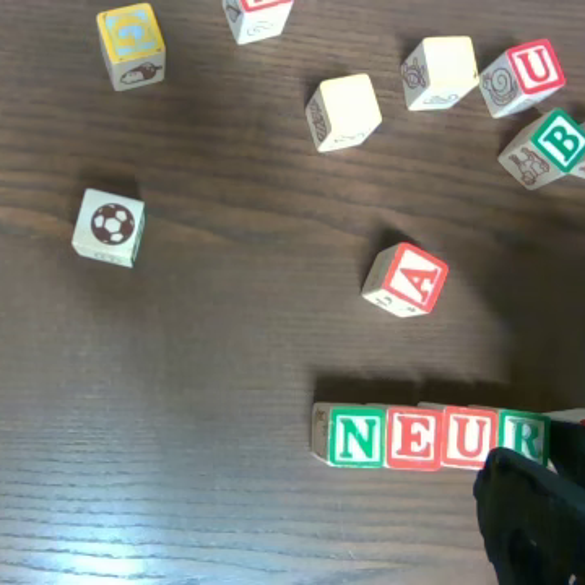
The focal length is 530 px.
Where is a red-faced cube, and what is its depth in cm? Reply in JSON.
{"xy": [405, 278], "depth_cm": 27.9}
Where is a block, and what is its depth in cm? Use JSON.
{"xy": [127, 25], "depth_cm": 27.7}
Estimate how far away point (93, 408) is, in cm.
28.1
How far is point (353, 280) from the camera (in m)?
0.307
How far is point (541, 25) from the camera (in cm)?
34.7
